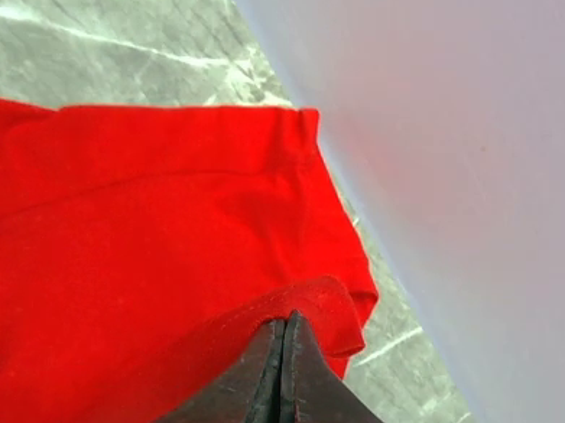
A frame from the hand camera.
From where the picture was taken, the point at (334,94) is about thirty-four centimetres away.
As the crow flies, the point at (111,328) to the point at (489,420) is twenty-nine centimetres.
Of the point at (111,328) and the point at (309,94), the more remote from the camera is the point at (309,94).
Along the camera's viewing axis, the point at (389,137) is thirty-three centimetres out.
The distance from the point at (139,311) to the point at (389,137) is seventeen centimetres.
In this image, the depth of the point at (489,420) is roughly forty-one centimetres.
